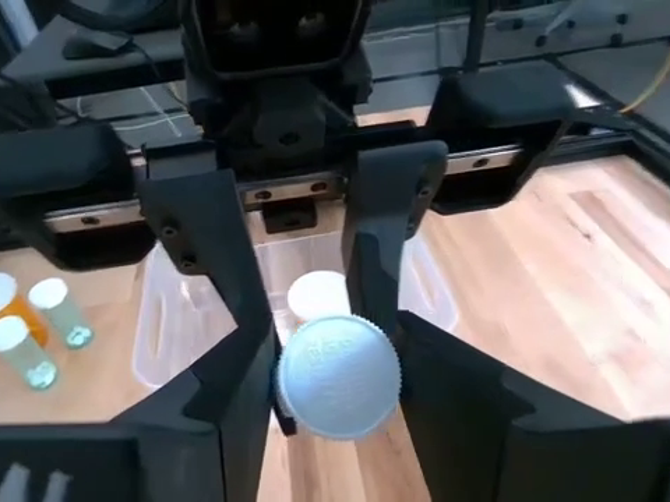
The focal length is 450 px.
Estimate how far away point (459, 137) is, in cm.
15.0
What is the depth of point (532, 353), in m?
0.325
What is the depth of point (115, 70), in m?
0.725
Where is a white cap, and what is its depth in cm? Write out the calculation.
Pixel: (339, 377)
Edge pixels: (275, 377), (401, 377)
Size in pixels = 401 - 275 = 126 px
Actual size: about 2.5 cm
Depth = focal length * actual size / size in pixels = 450 * 2.5 / 126 = 8.9 cm
